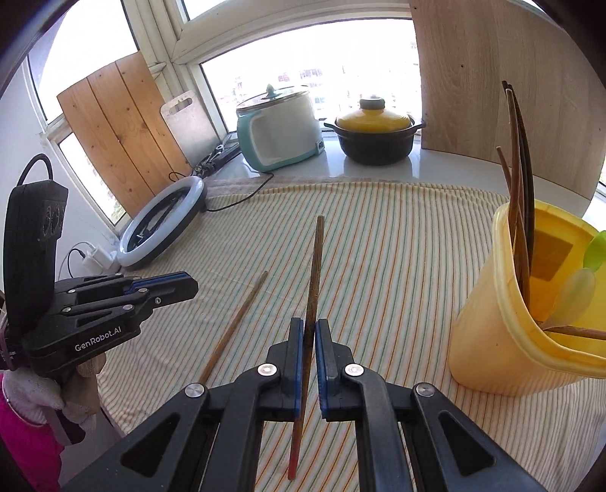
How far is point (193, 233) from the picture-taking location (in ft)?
1.276

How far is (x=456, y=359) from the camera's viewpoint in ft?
0.514

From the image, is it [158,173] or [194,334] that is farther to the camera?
[158,173]

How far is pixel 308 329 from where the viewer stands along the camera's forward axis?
11.8 centimetres

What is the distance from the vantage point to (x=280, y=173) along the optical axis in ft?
1.493

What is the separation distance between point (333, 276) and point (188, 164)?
583 mm

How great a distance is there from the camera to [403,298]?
0.233 m

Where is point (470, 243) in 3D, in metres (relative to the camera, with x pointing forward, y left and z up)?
(0.251, -0.219, 0.026)

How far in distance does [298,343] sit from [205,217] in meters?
0.384

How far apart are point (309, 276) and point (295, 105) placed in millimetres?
335

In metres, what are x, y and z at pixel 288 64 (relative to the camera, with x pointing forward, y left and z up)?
(0.446, 0.042, 0.522)

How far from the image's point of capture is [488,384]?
124 mm

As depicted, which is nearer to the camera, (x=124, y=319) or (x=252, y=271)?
(x=124, y=319)

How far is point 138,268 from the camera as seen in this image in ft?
1.165

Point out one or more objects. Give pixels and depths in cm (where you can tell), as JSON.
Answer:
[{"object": "cloth", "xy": [379, 246], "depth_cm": 28.3}, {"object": "chopstick", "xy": [317, 257]}, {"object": "yellow cup", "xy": [492, 341], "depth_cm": 9.7}]

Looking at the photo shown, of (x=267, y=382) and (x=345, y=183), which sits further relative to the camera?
(x=345, y=183)

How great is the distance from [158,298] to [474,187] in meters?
0.474

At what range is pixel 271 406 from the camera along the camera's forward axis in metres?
0.066
